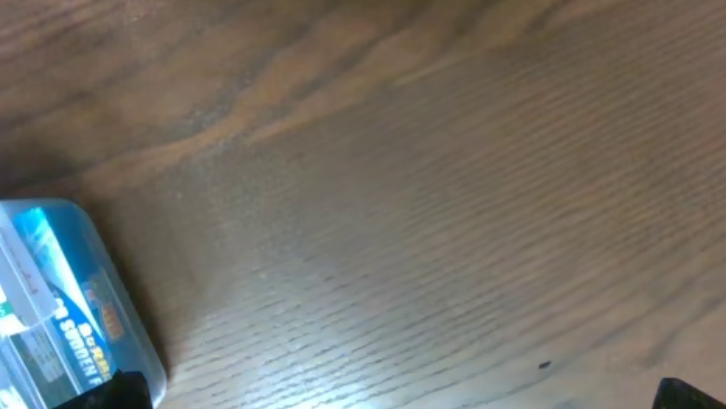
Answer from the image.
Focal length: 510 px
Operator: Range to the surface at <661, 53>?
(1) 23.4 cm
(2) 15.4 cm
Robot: 1
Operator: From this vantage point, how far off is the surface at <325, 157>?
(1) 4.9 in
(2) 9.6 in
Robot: 2
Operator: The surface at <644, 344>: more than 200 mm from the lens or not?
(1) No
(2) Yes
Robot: 2
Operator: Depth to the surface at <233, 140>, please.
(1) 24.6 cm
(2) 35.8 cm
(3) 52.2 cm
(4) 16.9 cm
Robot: 1
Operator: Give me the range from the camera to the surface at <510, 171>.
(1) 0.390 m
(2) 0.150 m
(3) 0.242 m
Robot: 3
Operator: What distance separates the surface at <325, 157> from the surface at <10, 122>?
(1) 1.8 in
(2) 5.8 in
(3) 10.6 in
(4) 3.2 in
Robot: 2
